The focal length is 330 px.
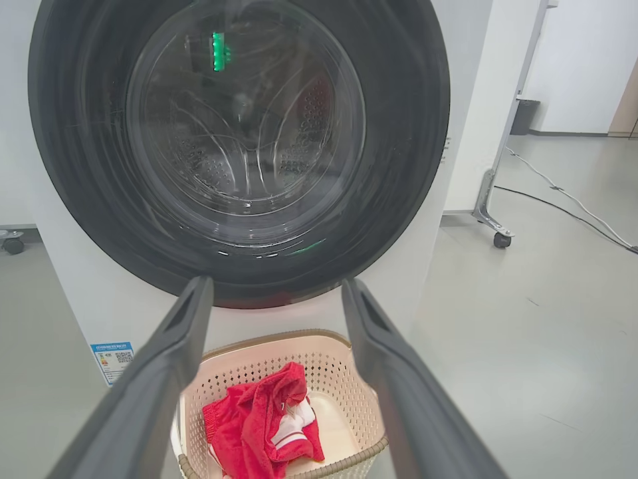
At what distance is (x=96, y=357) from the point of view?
531 millimetres

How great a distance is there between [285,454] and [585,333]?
79.1 centimetres

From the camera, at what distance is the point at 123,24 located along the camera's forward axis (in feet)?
1.05

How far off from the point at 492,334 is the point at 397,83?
0.66 metres

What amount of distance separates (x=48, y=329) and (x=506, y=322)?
1101 millimetres

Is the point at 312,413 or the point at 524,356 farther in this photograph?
the point at 524,356

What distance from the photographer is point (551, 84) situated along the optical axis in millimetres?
2920

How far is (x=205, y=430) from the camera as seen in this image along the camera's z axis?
0.48 metres

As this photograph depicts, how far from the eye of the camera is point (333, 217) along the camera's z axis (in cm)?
47.9

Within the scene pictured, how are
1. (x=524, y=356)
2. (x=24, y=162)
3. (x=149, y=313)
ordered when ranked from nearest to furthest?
(x=24, y=162)
(x=149, y=313)
(x=524, y=356)

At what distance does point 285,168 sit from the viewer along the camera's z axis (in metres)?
0.48

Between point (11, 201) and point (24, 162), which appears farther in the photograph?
point (11, 201)

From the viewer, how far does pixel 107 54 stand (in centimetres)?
32.9

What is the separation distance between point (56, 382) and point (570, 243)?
1600mm

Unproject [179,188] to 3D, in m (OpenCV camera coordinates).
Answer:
(-0.200, -0.072, 0.452)

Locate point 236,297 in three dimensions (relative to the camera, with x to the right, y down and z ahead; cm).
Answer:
(-12.3, 8.7, 47.9)

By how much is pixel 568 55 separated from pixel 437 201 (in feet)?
10.79

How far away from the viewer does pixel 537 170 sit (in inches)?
83.24

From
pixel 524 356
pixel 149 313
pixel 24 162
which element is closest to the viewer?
pixel 24 162

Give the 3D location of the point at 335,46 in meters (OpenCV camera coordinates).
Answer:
(0.019, -0.229, 0.390)

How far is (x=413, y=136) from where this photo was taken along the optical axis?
1.368 feet

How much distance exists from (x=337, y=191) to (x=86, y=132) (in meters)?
0.33
